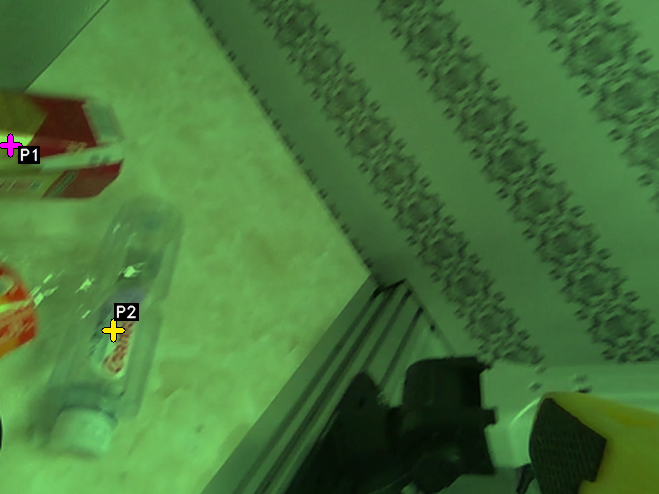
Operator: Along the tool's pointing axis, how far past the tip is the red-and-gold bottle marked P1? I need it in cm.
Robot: About 23.5 cm
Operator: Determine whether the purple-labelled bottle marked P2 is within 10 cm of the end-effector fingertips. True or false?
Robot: False
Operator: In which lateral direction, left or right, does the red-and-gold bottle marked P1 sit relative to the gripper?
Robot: Left
